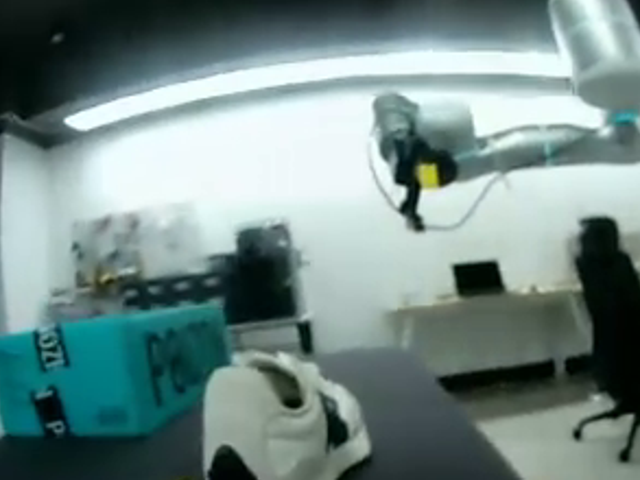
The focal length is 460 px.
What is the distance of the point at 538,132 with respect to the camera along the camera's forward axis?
887 mm

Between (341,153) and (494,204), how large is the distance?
124.0cm

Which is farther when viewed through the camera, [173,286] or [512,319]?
[512,319]

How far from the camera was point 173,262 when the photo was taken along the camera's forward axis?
342.2 cm

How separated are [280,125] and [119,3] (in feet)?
5.691

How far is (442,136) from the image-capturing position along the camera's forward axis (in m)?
0.893

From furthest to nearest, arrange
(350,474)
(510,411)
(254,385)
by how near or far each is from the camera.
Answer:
(510,411) → (350,474) → (254,385)

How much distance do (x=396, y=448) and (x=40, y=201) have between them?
163.93 inches

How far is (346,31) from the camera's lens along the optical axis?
132.18 inches

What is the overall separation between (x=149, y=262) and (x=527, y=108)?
3306 mm

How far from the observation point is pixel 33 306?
3308 millimetres

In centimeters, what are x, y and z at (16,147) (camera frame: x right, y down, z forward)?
(-261.1, -90.6, 331.5)

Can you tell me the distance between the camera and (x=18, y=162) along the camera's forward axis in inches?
131.11

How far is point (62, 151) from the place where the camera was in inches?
149.15

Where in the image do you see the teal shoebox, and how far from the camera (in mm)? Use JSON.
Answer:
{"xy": [112, 372], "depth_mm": 538}

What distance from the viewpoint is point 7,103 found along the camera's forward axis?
11.496 feet

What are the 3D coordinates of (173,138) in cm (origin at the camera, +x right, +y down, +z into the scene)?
(-122.3, -87.6, 368.5)

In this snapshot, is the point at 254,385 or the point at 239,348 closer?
the point at 254,385
